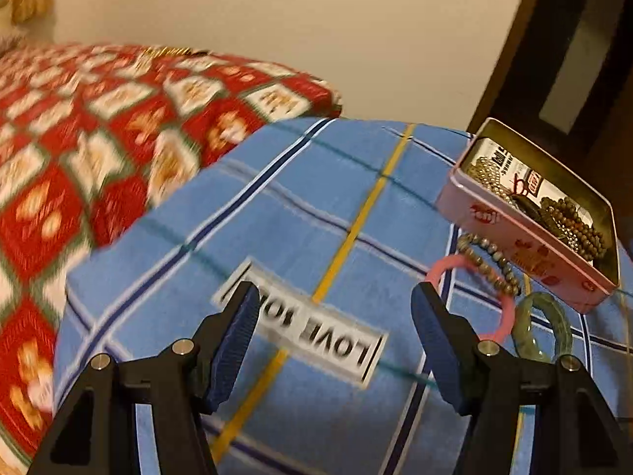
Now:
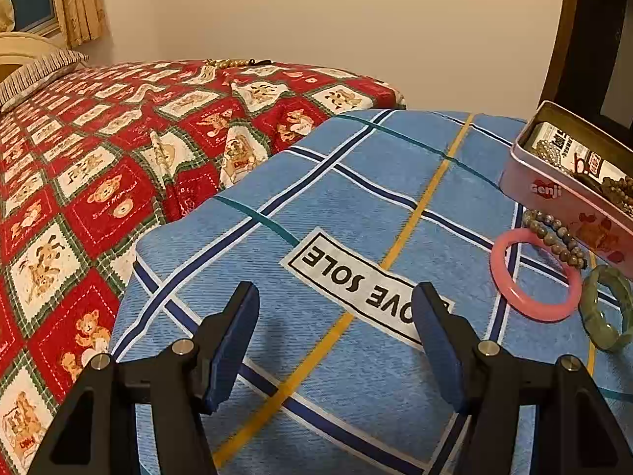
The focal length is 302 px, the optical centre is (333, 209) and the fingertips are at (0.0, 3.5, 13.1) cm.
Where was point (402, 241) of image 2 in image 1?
[335, 271]
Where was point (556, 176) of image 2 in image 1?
[495, 202]
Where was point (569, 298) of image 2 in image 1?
[502, 324]
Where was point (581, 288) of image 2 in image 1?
[515, 314]
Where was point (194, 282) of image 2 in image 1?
[128, 321]
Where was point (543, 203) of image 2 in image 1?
[480, 227]
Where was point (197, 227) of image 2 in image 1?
[127, 257]
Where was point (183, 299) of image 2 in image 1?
[119, 340]
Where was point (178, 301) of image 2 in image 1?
[114, 342]
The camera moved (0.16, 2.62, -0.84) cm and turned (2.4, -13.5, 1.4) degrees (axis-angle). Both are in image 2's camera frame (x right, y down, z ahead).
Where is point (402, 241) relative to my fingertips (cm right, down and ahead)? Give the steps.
Same point in image 1: (335, 271)
Lens distortion: small
With the camera's turn undone = (335, 271) rotated by (-2.4, 13.5, -1.4) degrees = (410, 286)
Shift in y = 286 − 241 = 45 px
Pixels from centre = 286 − 209 = 77 px
Depth = (focal length × move down − pixels from centre × move ahead) ÷ shift = (302 × 2.62 − 77 × (-0.84)) ÷ 45 = (791.24 − (-64.68)) ÷ 45 = 855.92 ÷ 45 = 19.0 cm
Right of the camera ≈ 4.5 cm
Down from the camera ≈ 2.1 cm
Offset = (right, down, depth) − fingertips = (4.5, 2.1, 19.0) − (0.0, 3.5, 13.1) = (4.5, -1.4, 5.9) cm
If I closed now, would that point be between the fingertips? no
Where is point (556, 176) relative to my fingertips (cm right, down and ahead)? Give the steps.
Same point in image 1: (495, 202)
Lens distortion: too large to triangulate
Depth by eye ≈ 19.2 cm
Right of the camera ≈ 17.8 cm
Down from the camera ≈ -2.6 cm
Offset = (right, down, depth) − fingertips = (17.8, -2.6, 19.2) − (0.0, 3.5, 13.1) = (17.8, -6.1, 6.1) cm
If I closed now, would that point be between the fingertips? no
